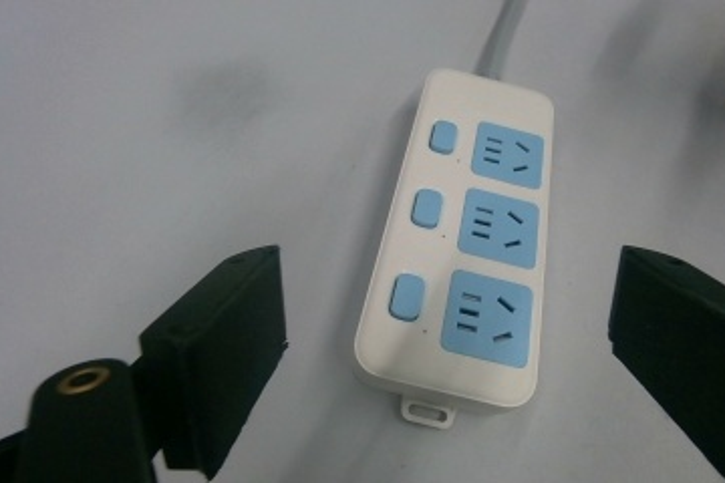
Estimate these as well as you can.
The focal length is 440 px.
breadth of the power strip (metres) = 0.068
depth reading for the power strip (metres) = 0.172
